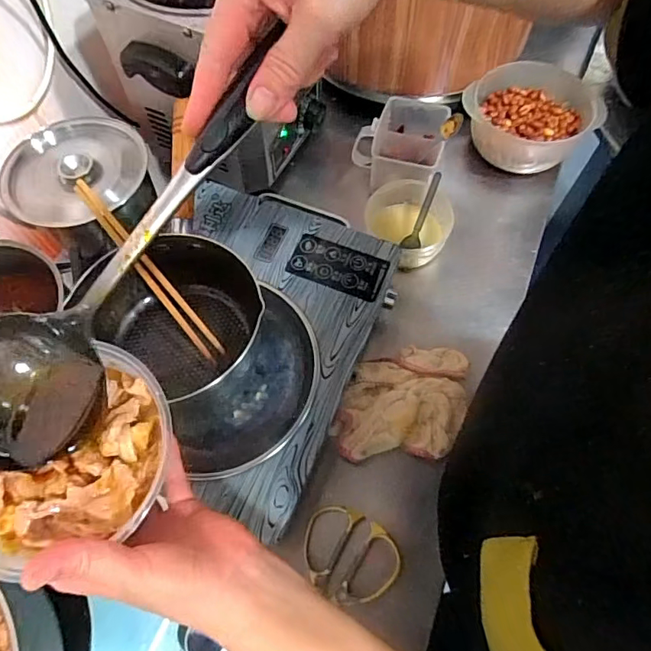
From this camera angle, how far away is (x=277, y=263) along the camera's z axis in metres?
0.579

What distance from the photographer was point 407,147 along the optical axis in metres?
0.683

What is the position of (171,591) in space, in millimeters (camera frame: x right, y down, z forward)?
(-85, 148, 271)

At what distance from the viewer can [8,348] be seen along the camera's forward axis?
291mm

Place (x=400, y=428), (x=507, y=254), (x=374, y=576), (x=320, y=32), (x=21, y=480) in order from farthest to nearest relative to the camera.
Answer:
(x=507, y=254) → (x=400, y=428) → (x=374, y=576) → (x=21, y=480) → (x=320, y=32)

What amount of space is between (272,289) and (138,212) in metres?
0.225

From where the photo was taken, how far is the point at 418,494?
0.517 m

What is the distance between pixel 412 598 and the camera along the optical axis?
1.550 ft

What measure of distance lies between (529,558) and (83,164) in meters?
0.630

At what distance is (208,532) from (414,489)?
0.271 meters

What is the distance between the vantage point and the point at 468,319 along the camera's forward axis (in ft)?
2.042

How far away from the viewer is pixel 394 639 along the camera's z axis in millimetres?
457

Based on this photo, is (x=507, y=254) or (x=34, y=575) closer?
(x=34, y=575)

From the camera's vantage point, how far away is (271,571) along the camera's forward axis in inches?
11.76

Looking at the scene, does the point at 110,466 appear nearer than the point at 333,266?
Yes

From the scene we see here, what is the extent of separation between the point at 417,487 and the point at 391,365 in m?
0.137

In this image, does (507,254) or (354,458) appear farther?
(507,254)

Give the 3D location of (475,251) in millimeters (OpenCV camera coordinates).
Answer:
(203, -99, 661)

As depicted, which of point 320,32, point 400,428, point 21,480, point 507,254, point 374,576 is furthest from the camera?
point 507,254

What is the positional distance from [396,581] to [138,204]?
0.537m

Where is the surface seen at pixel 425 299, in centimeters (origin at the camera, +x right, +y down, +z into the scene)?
(13.1, -3.3, 63.9)

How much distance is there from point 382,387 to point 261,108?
366mm

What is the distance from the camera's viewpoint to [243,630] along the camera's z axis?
10.80 inches
